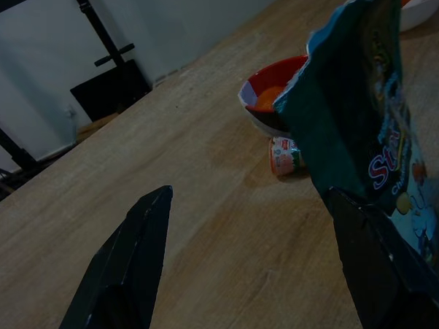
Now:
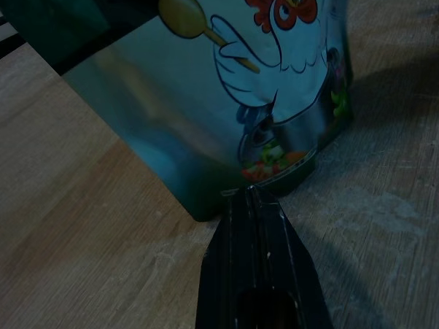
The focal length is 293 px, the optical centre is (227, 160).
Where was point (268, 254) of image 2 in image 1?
on the gripper
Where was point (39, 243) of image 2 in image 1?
[193, 255]
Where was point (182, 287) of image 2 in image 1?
[290, 289]
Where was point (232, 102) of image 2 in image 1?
moved
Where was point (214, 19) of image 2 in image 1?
moved
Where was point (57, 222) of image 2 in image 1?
[202, 243]
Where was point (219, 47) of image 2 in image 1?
moved
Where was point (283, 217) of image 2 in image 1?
on the gripper
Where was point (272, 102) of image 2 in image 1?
moved
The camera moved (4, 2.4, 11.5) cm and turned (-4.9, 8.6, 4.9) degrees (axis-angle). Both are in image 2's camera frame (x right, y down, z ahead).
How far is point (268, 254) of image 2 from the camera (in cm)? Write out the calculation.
In image 1: it moves with the camera, so can't triangulate
Depth by eye ≈ 6.9 cm
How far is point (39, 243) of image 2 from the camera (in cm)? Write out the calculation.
In image 1: (193, 255)
Lens distortion: small
Corrected for the turn = (193, 255) rotated by (4.9, -8.6, -4.9) degrees = (156, 235)
Parallax in x = 156 - 39 = 117 px
Pixels from centre = 156 - 227 = -71 px
Depth = (focal length · move right - pixels from centre · move ahead) / parallax = (293 · 4 - (-71) · 11.5) / 117 = (1172 - (-816.5)) / 117 = 1988.5 / 117 = 17.0 cm
